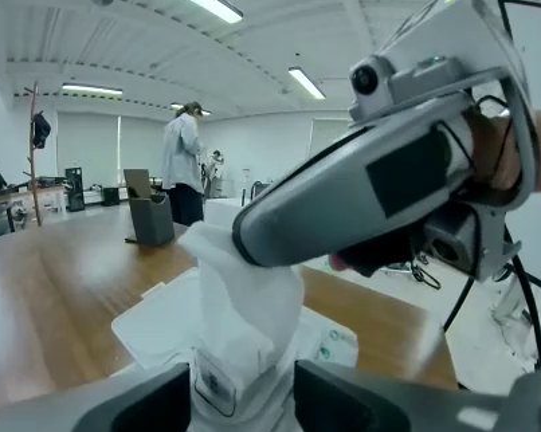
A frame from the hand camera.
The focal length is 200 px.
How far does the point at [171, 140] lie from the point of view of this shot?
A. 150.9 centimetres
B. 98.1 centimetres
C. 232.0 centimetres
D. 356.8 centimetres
A

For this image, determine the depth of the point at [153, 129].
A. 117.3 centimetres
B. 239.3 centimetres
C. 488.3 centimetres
C

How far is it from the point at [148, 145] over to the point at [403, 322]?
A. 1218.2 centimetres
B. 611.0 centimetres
B

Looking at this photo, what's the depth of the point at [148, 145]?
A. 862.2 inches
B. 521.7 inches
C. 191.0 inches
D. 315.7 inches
C

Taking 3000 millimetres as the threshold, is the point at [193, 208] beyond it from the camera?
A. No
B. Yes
A

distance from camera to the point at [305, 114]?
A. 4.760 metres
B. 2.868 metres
A

